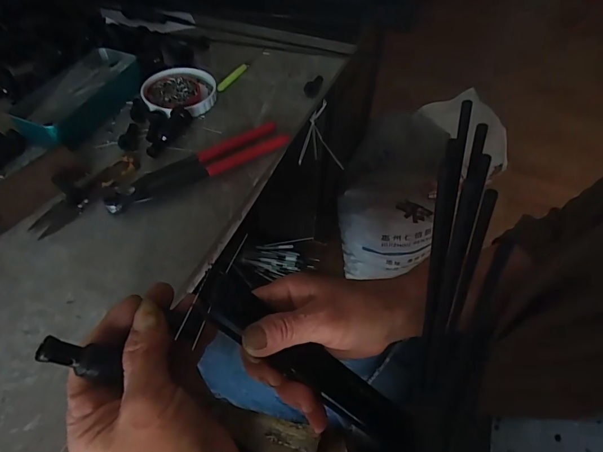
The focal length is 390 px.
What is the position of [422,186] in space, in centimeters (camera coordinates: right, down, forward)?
(26.4, -8.6, 84.6)

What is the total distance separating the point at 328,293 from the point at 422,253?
3.114ft

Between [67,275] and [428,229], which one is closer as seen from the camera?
[67,275]

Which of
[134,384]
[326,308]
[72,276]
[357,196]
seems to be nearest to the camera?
[134,384]

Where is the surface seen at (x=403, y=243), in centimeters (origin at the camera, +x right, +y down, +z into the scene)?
(28.5, 4.8, 108.7)

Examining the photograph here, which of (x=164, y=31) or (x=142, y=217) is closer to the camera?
(x=142, y=217)

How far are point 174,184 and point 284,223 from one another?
2.696 feet

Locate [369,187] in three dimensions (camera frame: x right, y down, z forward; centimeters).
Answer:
(17.3, -9.6, 98.6)

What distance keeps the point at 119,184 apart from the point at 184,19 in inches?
14.99

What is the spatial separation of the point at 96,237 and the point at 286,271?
34.60 inches

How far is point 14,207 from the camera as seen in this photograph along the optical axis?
37.2cm

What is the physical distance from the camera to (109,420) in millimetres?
203

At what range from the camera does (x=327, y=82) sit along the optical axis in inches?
20.86

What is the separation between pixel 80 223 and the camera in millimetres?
373

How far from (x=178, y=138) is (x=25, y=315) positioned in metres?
0.233

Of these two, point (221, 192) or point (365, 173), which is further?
point (365, 173)

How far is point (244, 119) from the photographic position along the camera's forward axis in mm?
465

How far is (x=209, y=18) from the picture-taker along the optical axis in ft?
2.104

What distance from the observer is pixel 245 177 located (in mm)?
410

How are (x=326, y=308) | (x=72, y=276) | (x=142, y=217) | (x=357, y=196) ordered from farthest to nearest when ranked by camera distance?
(x=357, y=196) > (x=142, y=217) > (x=72, y=276) > (x=326, y=308)

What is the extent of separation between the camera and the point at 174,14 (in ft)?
2.124

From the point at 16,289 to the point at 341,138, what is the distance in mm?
1000

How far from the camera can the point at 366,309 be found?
10.27 inches
